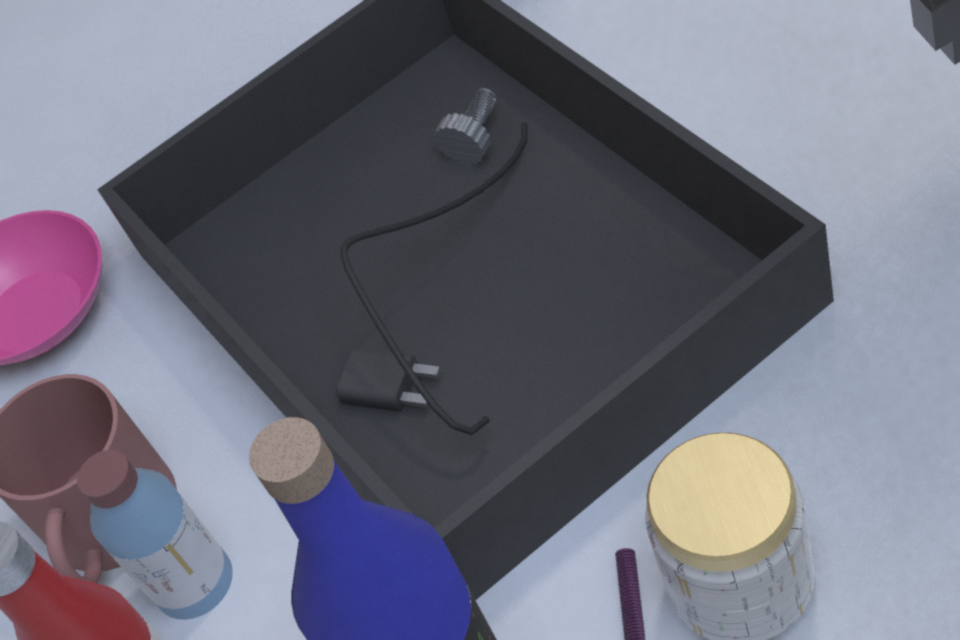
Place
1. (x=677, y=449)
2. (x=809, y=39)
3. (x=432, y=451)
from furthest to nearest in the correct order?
(x=809, y=39), (x=432, y=451), (x=677, y=449)

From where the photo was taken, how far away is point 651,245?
3.333 feet

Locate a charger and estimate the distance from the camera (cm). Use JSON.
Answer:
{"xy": [380, 380], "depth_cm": 98.1}

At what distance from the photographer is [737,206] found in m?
0.96

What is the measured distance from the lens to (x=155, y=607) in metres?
0.94

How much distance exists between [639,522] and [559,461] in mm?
70

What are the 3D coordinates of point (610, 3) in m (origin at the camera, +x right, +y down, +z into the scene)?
(0.099, -0.240, 1.170)

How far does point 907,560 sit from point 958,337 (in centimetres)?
15.2

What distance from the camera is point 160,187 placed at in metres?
1.10

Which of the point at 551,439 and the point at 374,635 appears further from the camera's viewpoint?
the point at 551,439

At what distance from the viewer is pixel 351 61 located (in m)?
1.14

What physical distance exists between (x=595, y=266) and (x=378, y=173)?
0.19 m

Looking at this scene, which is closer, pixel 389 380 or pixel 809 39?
pixel 389 380

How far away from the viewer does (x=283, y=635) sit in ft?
2.99

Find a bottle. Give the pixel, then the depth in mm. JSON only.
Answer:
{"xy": [154, 536], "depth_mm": 866}

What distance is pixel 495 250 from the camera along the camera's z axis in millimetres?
1047

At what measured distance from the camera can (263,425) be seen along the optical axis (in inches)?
39.74

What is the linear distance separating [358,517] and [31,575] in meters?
0.18

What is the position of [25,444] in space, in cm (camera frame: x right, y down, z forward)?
(-28.6, 7.8, 97.3)
